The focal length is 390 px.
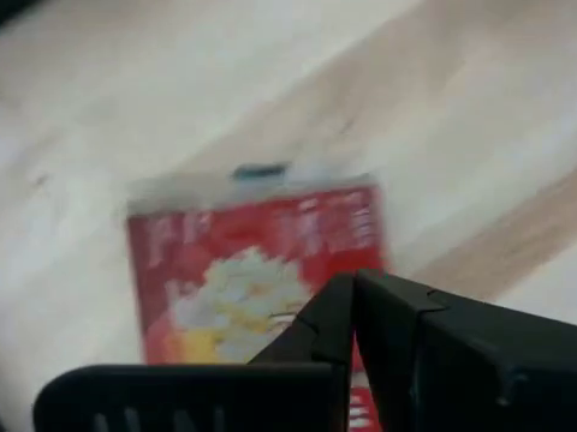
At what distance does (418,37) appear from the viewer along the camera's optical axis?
0.176 metres

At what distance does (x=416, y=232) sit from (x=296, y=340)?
0.111m

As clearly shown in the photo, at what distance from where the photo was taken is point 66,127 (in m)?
0.171

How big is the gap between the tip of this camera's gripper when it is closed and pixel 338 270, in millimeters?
53

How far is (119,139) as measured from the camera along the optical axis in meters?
0.170

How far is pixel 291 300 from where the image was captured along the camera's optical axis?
0.159 meters

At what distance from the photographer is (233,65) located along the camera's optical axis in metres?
0.175

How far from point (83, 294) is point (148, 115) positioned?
0.079 metres

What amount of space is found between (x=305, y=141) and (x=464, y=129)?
7.2 cm

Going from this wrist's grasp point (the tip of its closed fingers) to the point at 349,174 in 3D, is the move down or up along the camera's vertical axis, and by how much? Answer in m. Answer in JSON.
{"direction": "up", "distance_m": 0.038}

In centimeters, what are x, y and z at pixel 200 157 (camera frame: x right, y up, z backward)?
(-3.7, 2.5, -16.9)

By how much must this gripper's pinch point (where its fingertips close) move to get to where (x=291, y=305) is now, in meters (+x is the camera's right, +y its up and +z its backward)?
(-0.016, -0.016, -0.051)

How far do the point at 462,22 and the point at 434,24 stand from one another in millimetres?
13

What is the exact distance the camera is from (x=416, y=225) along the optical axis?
164 millimetres

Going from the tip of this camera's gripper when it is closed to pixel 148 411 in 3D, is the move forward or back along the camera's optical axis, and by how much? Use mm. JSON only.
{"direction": "back", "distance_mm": 71}

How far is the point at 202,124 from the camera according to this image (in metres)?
0.171

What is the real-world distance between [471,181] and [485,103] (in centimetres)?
3.7

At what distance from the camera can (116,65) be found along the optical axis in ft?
0.574

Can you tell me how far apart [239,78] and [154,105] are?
3.9 centimetres

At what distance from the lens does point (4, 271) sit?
163mm

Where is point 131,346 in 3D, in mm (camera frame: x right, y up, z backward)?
(-62, -52, -158)

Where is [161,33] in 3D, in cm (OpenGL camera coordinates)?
(-5.6, 8.1, -17.7)
